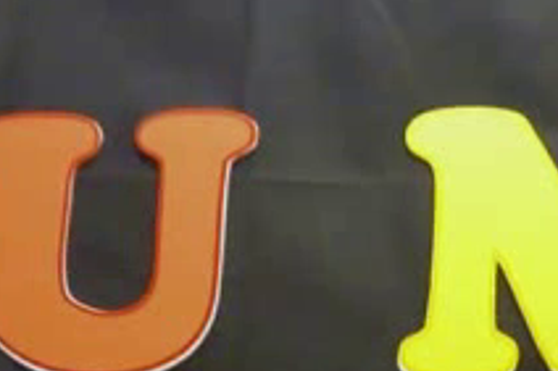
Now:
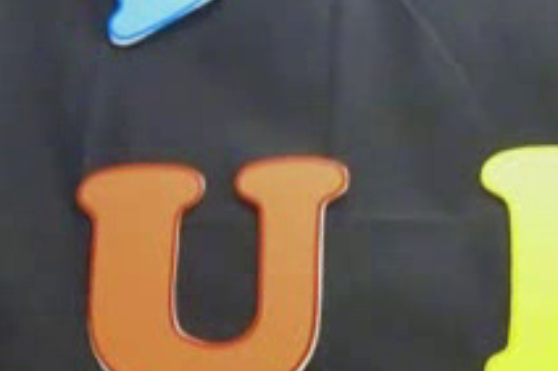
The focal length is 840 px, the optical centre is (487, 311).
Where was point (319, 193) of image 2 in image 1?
[226, 149]
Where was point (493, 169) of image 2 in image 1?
[419, 130]
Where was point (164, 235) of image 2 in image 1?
[57, 190]
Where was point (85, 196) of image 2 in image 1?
out of view
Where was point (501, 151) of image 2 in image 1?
[429, 110]
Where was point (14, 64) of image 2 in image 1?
out of view
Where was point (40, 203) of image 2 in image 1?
out of view
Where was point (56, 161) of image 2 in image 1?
out of view
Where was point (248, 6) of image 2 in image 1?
out of view
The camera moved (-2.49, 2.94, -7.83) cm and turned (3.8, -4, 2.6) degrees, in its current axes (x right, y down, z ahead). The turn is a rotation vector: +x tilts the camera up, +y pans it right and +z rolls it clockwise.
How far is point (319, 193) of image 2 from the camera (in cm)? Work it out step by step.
Match in image 1: (226, 149)
Lens distortion: too large to triangulate
Estimated depth ≈ 85.6 cm
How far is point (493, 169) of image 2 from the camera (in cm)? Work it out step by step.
Match in image 1: (419, 130)
Lens distortion: too large to triangulate
Estimated depth ≈ 85.7 cm
